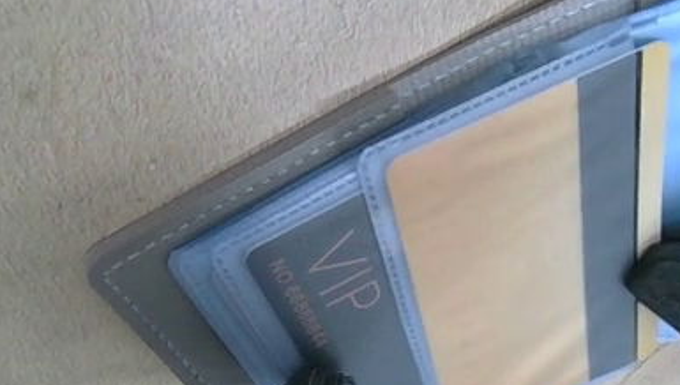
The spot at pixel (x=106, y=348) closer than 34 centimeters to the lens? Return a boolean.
true
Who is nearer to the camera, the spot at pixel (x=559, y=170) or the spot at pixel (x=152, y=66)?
the spot at pixel (x=152, y=66)
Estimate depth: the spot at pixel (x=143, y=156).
11.5 centimeters
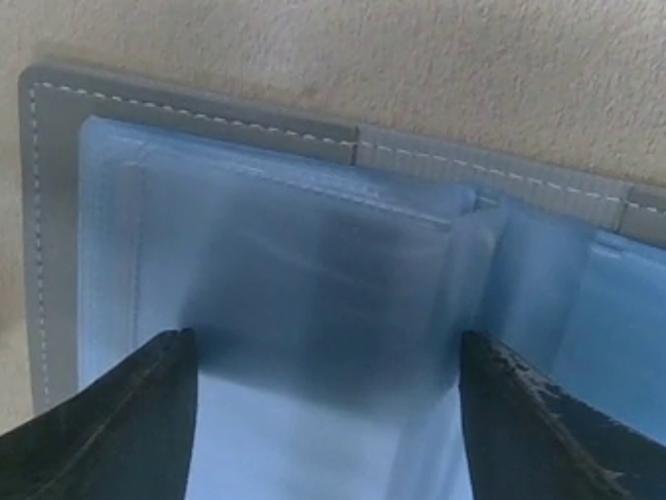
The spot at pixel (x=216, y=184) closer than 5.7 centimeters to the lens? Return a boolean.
false
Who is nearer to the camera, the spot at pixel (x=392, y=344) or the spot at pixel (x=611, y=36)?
the spot at pixel (x=611, y=36)
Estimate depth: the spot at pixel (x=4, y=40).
14.6 centimeters
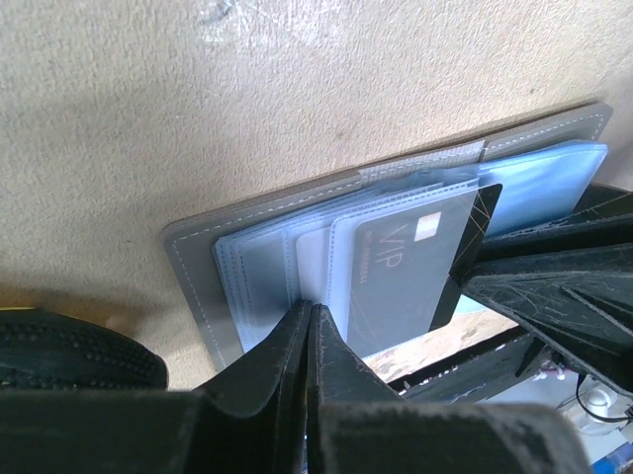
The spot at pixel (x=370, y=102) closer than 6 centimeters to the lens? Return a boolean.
false
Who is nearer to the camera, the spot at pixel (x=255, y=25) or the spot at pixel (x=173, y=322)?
the spot at pixel (x=255, y=25)
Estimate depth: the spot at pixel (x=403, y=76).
10.8 centimeters
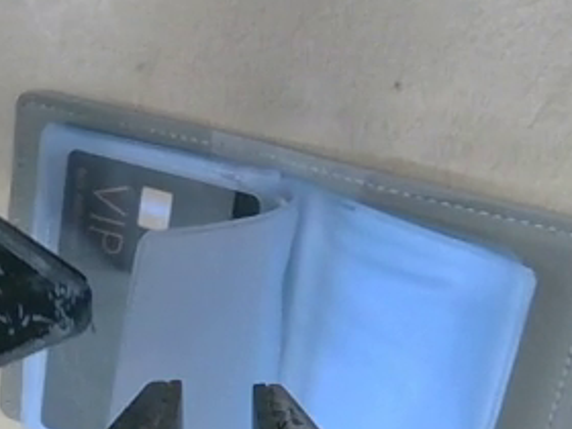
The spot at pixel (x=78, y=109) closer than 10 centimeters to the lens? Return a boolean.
false
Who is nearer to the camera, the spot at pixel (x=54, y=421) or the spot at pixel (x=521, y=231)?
the spot at pixel (x=521, y=231)
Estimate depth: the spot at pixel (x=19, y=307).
19.3 centimeters
